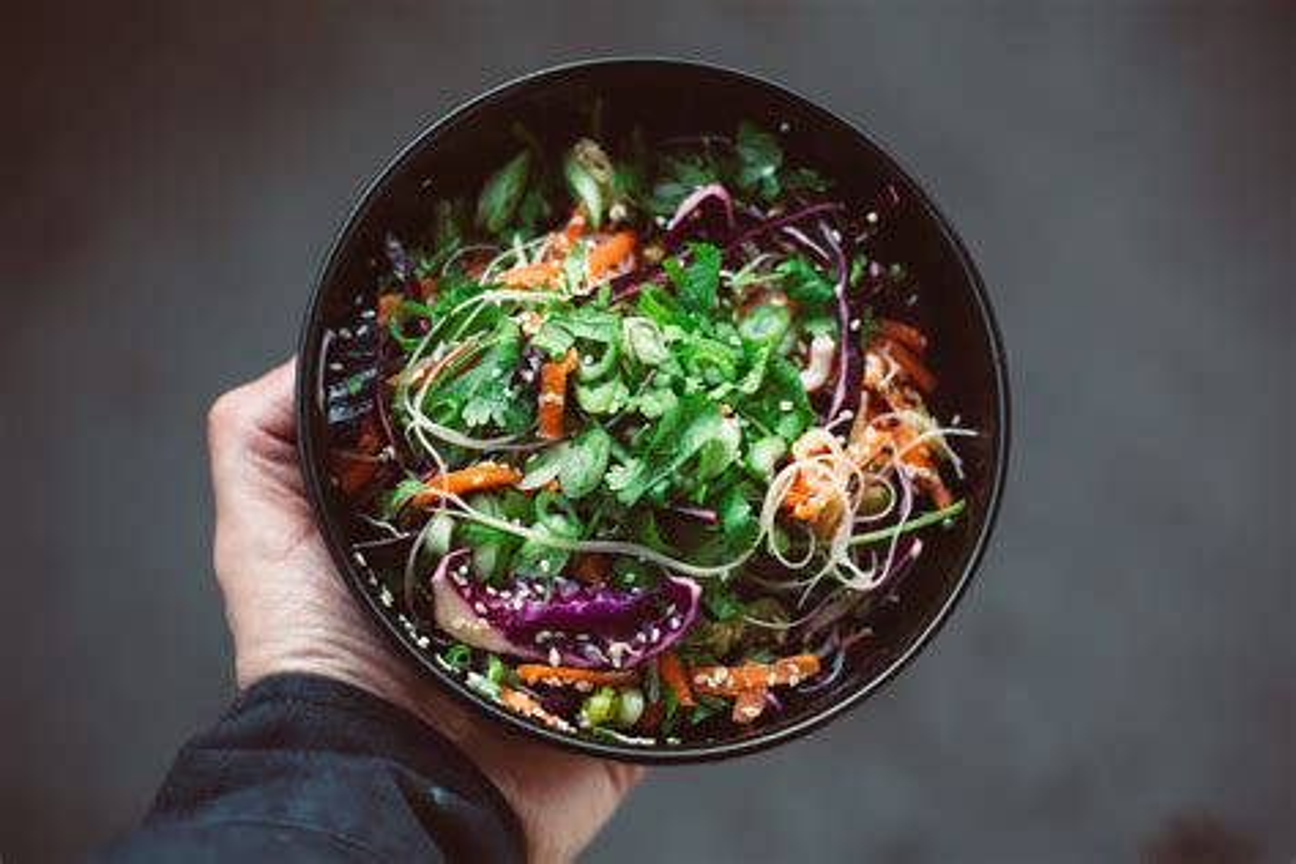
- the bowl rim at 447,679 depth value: 465 mm
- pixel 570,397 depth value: 477 mm
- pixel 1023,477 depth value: 667 mm
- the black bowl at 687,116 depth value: 518 mm
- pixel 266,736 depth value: 491 mm
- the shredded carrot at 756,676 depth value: 491 mm
